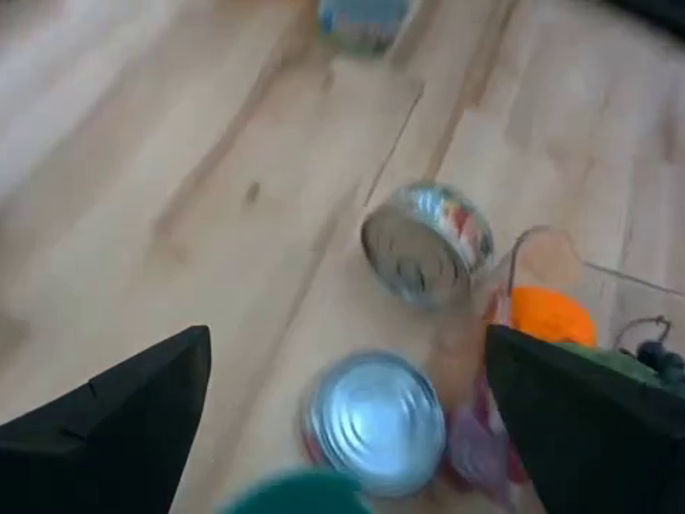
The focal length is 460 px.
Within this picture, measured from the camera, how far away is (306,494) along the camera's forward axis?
0.179m

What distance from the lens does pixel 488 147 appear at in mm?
446

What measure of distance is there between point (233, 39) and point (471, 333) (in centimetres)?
33.5

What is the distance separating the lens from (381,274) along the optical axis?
0.339 m

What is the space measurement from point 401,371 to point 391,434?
40 millimetres

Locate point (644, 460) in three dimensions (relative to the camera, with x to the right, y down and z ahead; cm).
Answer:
(4.2, 2.8, 6.6)

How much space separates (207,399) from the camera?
27.2cm

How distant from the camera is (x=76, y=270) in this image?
283mm

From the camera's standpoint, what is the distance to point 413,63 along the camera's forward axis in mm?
472

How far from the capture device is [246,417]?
0.897 feet

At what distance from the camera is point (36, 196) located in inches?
11.70

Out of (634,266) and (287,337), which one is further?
(634,266)

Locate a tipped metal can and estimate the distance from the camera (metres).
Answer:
[421, 257], 0.304 metres

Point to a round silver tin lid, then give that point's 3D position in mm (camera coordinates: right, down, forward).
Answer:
(374,419), at (19, 97, 278)

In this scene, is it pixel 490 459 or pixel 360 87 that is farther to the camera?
pixel 360 87

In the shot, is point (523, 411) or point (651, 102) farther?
point (651, 102)

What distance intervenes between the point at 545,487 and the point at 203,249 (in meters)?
0.266

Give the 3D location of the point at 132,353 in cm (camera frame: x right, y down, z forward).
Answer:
(-12.8, 5.9, 27.1)

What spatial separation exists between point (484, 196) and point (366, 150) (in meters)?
0.111
